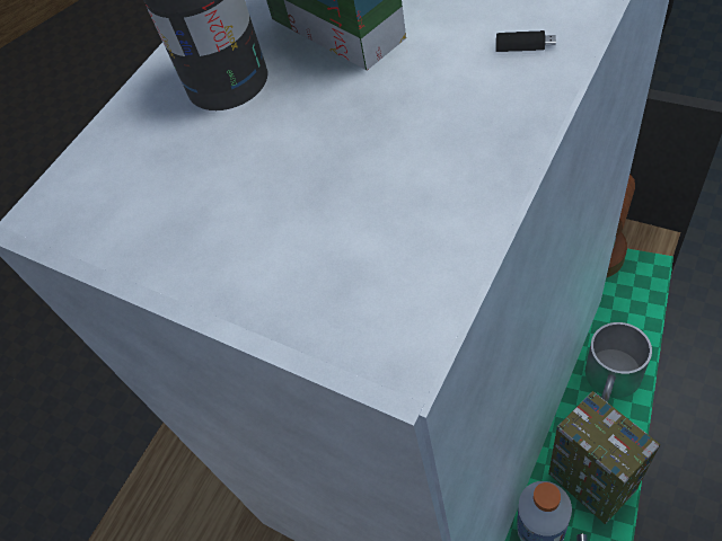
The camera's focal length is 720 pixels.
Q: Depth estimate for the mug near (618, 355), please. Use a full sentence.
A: In camera coordinates, the mug near (618, 355) has a depth of 105.8 cm.
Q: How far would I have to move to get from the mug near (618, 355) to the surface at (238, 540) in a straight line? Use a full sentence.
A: The mug near (618, 355) and the surface at (238, 540) sit about 60.3 cm from each other.
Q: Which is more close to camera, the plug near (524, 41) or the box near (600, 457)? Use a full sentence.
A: Of the plug near (524, 41) and the box near (600, 457), the lower depth value goes to the plug.
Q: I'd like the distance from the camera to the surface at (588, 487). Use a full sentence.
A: From where the picture was taken, the surface at (588, 487) is about 89.5 cm away.
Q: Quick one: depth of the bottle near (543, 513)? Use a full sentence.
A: Seen from the camera, the bottle near (543, 513) lies at a depth of 83.6 cm.
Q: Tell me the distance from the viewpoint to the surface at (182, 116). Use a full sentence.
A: The distance from the camera to the surface at (182, 116) is 48.8 cm.
